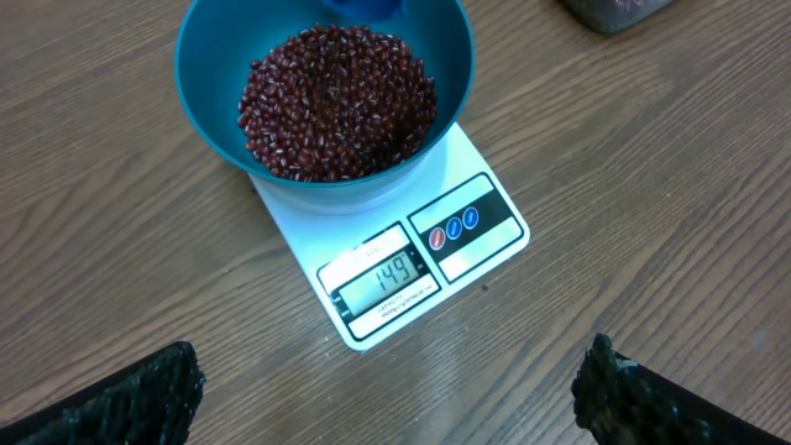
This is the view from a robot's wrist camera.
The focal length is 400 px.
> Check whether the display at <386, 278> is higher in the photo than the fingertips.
yes
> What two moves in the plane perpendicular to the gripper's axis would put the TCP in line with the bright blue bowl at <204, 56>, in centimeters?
left by 11.6, then up by 5.7
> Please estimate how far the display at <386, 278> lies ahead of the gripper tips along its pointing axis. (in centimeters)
15.9
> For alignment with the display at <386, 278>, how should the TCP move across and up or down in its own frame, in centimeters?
left by 0.7, then down by 8.2
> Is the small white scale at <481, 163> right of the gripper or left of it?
right
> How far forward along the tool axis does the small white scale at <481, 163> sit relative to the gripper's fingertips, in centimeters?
21.5
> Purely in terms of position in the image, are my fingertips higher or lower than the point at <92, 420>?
higher
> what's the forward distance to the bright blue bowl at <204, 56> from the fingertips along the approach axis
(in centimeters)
18.9
